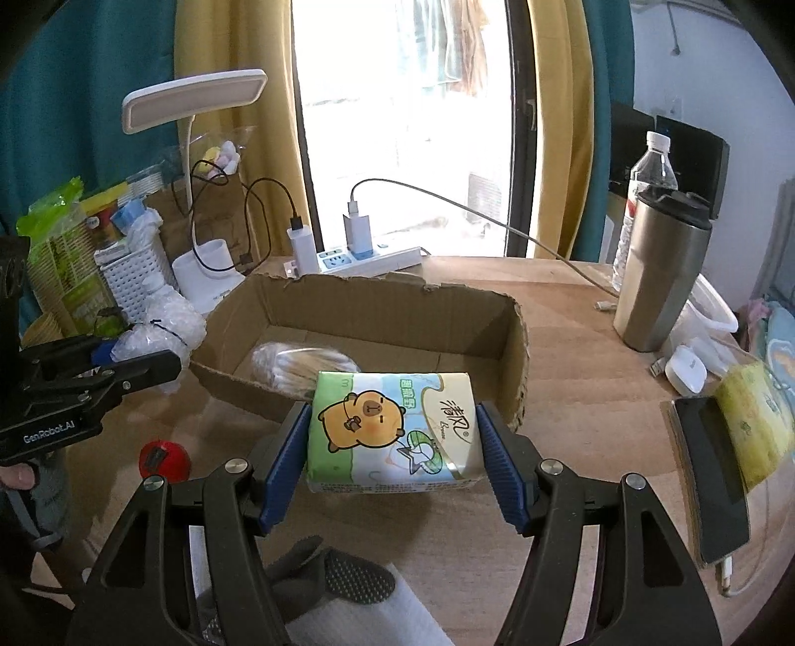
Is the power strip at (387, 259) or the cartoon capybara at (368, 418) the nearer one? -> The cartoon capybara
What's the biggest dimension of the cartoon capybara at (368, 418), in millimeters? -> 29 mm
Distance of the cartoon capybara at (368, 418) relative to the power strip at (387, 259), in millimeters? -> 327 mm
